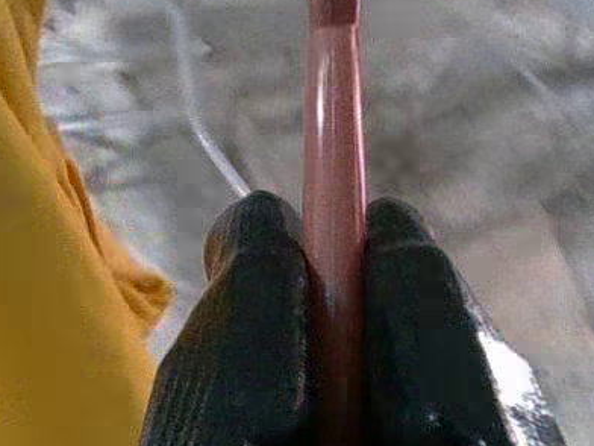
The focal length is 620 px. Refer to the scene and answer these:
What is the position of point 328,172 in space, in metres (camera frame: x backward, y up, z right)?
(-0.083, 0.007, 0.004)

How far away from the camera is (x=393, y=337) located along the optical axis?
6.4 cm

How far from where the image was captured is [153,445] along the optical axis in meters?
0.057

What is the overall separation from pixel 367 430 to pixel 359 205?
0.029m

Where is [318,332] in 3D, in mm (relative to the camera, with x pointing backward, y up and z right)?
(-72, -13, 2)

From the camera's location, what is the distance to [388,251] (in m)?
0.078

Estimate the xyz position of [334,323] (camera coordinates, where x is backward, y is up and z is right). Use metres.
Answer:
(-0.072, -0.012, 0.004)

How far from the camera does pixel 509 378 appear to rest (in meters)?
0.062

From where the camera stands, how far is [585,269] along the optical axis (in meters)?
1.046

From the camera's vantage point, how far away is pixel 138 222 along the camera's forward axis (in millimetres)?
1025

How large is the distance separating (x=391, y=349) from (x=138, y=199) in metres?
1.040

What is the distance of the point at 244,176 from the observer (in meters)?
1.123

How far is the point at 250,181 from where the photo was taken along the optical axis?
1.115 m

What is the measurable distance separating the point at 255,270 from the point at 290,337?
12 millimetres

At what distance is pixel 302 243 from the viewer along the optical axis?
8.1 cm

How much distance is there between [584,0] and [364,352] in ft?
3.196
